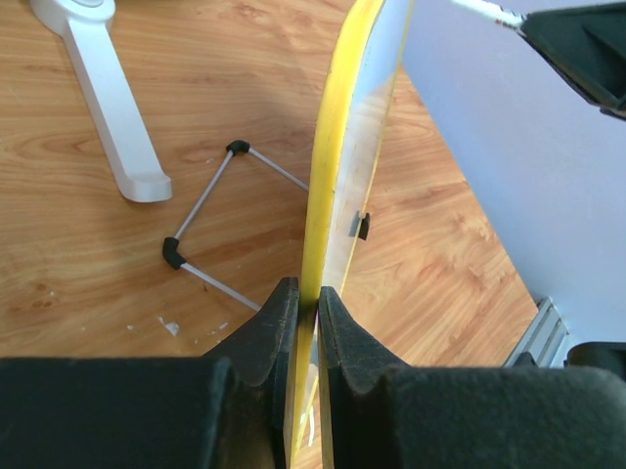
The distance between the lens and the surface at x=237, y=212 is 37.7 centimeters.
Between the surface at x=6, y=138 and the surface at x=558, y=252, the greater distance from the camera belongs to the surface at x=558, y=252.
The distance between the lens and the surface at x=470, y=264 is 63.5 centimeters.
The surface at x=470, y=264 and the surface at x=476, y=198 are 16.8 centimeters apart.
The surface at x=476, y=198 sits 75.2 centimeters from the camera.
